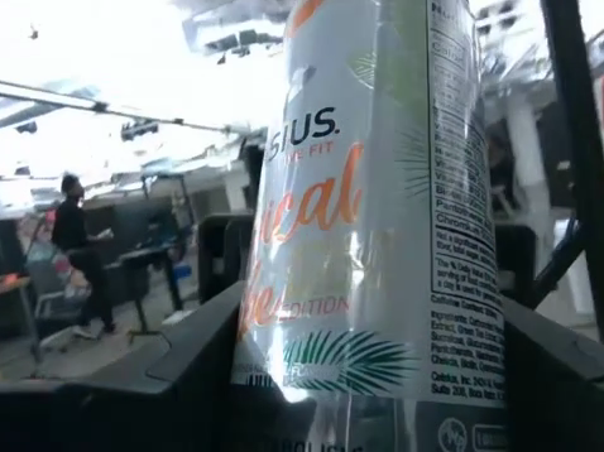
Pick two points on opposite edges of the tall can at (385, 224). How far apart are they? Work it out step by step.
Actual size ~ 5.0 cm
Edges: (255, 224), (492, 224)
Apparent size = 492 - 255 = 237 px
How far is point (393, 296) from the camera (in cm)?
7.1
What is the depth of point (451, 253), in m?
0.076
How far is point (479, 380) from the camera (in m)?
0.069
